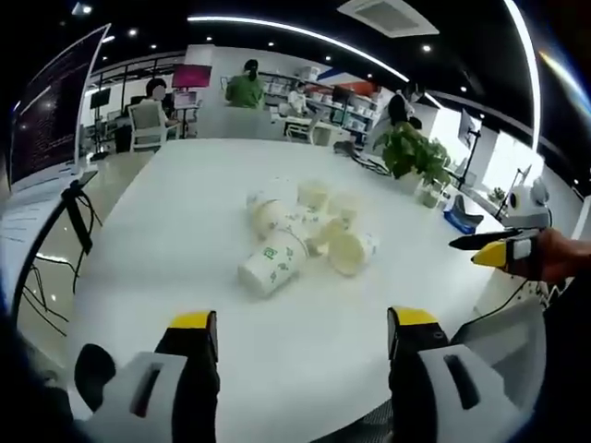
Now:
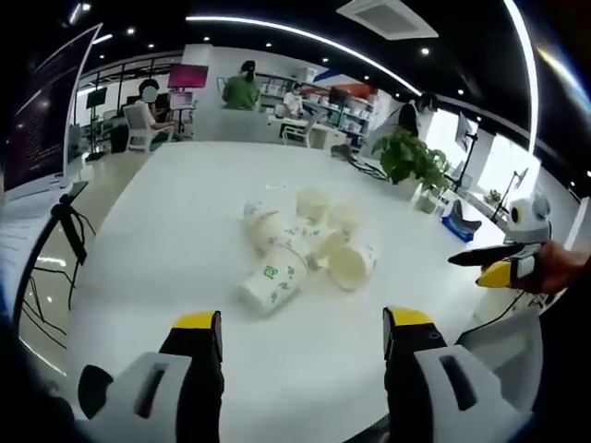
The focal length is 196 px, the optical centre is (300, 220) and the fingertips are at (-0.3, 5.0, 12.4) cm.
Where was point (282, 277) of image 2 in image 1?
[282, 258]
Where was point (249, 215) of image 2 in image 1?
[251, 204]
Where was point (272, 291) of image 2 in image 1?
[272, 271]
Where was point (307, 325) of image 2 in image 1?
[305, 307]
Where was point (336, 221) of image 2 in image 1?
[336, 209]
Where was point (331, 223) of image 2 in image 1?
[331, 211]
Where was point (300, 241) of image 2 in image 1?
[300, 226]
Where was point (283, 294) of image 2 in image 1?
[282, 275]
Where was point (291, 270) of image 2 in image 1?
[290, 252]
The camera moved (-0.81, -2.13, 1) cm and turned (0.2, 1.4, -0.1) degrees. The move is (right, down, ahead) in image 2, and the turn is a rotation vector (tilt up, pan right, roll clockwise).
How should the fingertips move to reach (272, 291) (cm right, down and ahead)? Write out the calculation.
Same point in image 1: (272, 271)
Lens distortion: too large to triangulate
Depth ≈ 22.6 cm
Right of the camera ≈ -3.4 cm
Down from the camera ≈ 8.5 cm
Offset = (right, down, depth) − fingertips = (-3.4, 8.5, 22.6) − (-0.3, 5.0, 12.4) = (-3.1, 3.5, 10.2) cm
Between the fingers? no
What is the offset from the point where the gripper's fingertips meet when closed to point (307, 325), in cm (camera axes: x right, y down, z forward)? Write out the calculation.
Same point in image 1: (305, 307)
Lens distortion: too large to triangulate
Depth ≈ 24.4 cm
Right of the camera ≈ 0.9 cm
Down from the camera ≈ 14.5 cm
Offset = (right, down, depth) − fingertips = (0.9, 14.5, 24.4) − (-0.3, 5.0, 12.4) = (1.2, 9.5, 12.0) cm
Between the fingers? no
